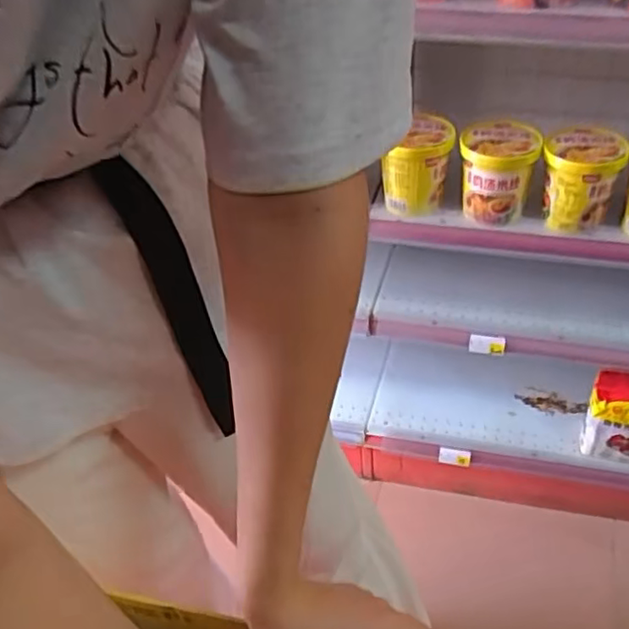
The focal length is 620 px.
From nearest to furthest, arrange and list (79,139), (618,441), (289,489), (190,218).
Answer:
(79,139), (289,489), (190,218), (618,441)

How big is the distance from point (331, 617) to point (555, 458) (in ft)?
2.911

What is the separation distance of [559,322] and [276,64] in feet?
3.013

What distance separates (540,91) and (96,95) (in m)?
0.967

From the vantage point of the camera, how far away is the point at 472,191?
0.931m

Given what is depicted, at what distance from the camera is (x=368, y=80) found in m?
0.287

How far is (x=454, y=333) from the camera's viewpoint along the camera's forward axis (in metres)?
1.084

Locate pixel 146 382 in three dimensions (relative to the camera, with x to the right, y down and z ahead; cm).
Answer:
(-12.6, 5.7, 49.1)

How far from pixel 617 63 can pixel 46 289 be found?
97.6cm

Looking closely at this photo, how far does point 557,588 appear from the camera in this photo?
1.059m

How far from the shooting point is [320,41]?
0.884ft

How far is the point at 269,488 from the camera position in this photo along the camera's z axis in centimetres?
34.6

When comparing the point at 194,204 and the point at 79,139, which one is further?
the point at 194,204

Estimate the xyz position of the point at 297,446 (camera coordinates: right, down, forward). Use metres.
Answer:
(-0.008, 0.075, 0.337)

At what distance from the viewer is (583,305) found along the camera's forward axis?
1.069 meters

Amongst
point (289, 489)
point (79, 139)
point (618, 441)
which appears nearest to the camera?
point (79, 139)

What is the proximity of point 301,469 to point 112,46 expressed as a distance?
0.211 metres

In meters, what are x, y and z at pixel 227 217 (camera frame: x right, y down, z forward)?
(-0.039, -0.041, 0.316)

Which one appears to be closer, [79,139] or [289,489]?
[79,139]

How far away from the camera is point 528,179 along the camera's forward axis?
3.039 ft

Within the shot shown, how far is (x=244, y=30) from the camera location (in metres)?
0.268

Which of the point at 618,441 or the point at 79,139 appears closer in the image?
the point at 79,139

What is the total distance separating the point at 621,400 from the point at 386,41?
941 millimetres
